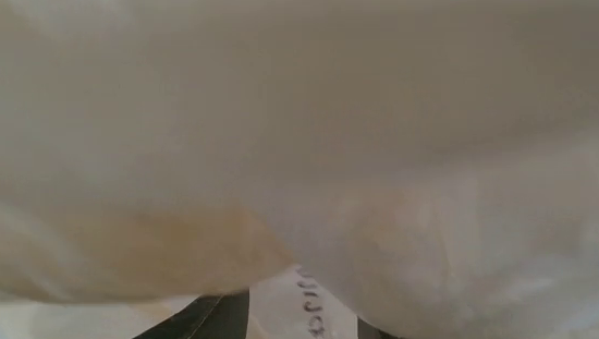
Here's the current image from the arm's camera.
The z-distance from the camera to pixel (589, 288) is 155 millimetres.
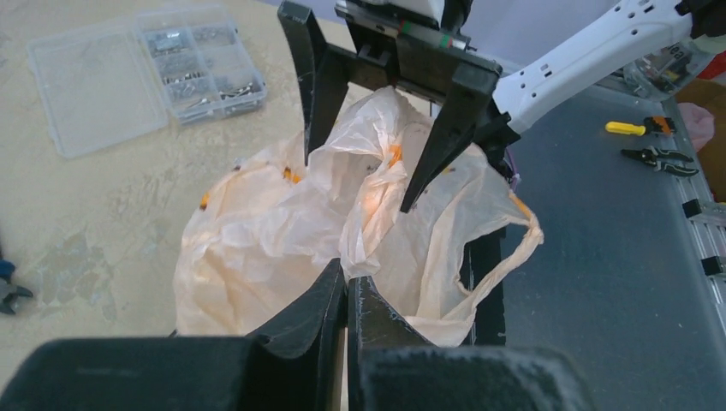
The z-distance from the camera to pixel (519, 66) is 758 millimetres.
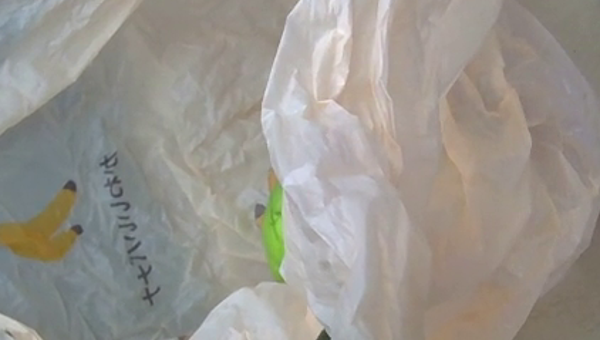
The z-distance from the camera to pixel (597, 280) is 247 millimetres.
